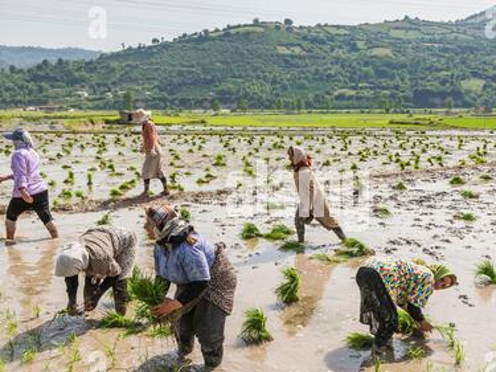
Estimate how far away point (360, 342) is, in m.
6.016
